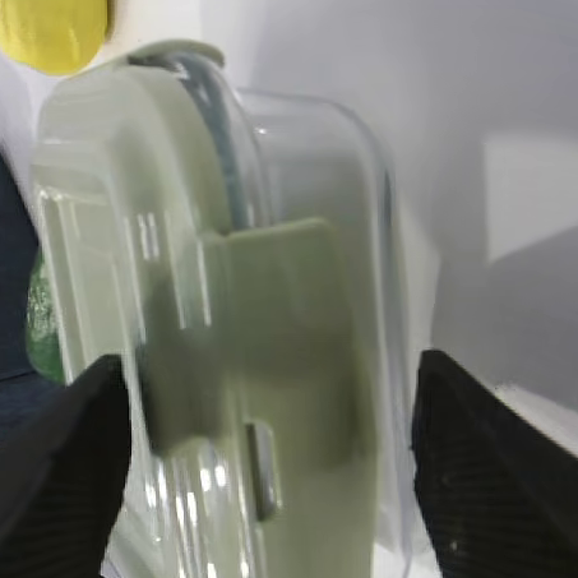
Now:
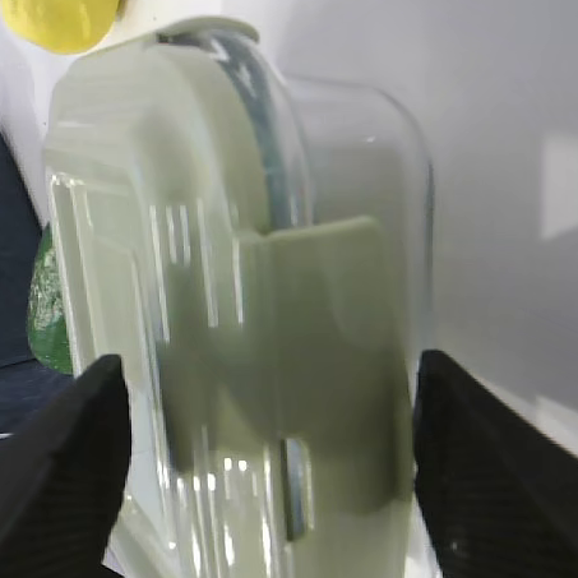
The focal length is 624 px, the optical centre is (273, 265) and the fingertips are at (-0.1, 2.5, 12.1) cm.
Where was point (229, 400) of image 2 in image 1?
[200, 391]
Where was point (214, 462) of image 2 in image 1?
[190, 452]
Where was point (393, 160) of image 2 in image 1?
[352, 167]
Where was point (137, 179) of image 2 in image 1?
[111, 189]
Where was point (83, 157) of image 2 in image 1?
[66, 171]
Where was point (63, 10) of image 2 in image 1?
[52, 35]
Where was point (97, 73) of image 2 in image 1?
[76, 92]
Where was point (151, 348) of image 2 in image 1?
[131, 349]
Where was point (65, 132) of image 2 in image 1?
[50, 148]
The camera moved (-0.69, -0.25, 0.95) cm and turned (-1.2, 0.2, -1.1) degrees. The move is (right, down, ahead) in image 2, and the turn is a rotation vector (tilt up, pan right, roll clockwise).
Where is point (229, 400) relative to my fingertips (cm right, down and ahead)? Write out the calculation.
Match in image 1: (200, 391)
Lens distortion: small
Corrected for the turn = (200, 391) rotated by (1.2, -0.2, 1.1) degrees = (196, 376)
Disparity in x = 196 − 229 = -33 px
Pixels from centre = 196 − 273 = -77 px
Depth = (focal length × move right − pixels from centre × move ahead) ÷ disparity = (624 × (-0.69) − (-77) × 0.95) ÷ (-33) = (-430.56 − (-73.15)) ÷ (-33) = -357.41 ÷ (-33) = 10.8 cm
Right of the camera = (x − centre x) × depth ÷ focal length = (229 − 273) × 10.8 ÷ 624 = -0.8 cm
Down from the camera = (y − centre y) × depth ÷ focal length = (400 − 265) × 10.8 ÷ 624 = 2.3 cm
Offset = (right, down, depth) − fingertips = (-0.8, 2.3, 10.8) − (-0.1, 2.5, 12.1) = (-0.7, -0.2, -1.3) cm
Would the fingertips close on that exact spot? yes
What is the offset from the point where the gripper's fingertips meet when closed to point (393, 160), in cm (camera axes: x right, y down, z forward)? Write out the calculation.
Match in image 1: (352, 167)
Lens distortion: small
Corrected for the turn = (352, 167) rotated by (1.2, -0.2, 1.1) degrees = (352, 155)
Disparity in x = 352 − 393 = -41 px
Pixels from centre = 352 − 273 = 79 px
Depth = (focal length × move right − pixels from centre × move ahead) ÷ disparity = (624 × (-0.69) − 79 × 0.95) ÷ (-41) = (-430.56 − 75.05) ÷ (-41) = -505.61 ÷ (-41) = 12.3 cm
Right of the camera = (x − centre x) × depth ÷ focal length = (393 − 273) × 12.3 ÷ 624 = 2.4 cm
Down from the camera = (y − centre y) × depth ÷ focal length = (160 − 265) × 12.3 ÷ 624 = -2.1 cm
Offset = (right, down, depth) − fingertips = (2.4, -2.1, 12.3) − (-0.1, 2.5, 12.1) = (2.5, -4.6, 0.2) cm
Would the fingertips close on that exact spot? no
